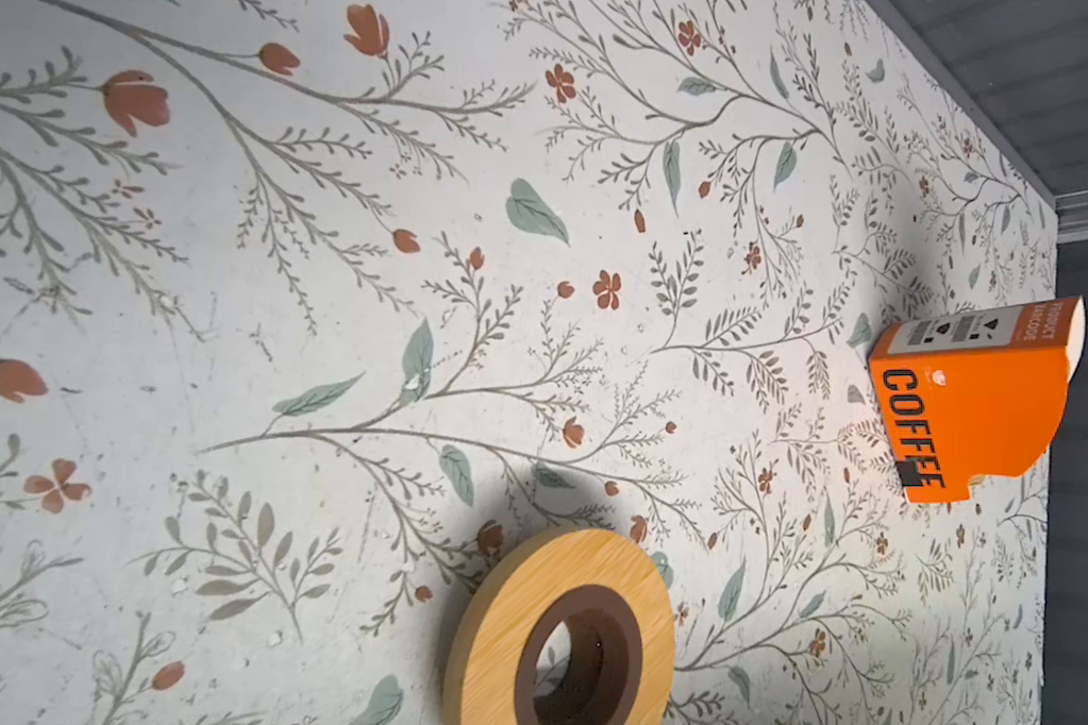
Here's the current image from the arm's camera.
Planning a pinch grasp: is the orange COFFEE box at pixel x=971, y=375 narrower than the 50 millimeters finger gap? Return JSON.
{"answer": false}

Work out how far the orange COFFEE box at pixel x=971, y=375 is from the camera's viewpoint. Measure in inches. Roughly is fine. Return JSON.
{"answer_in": 17}

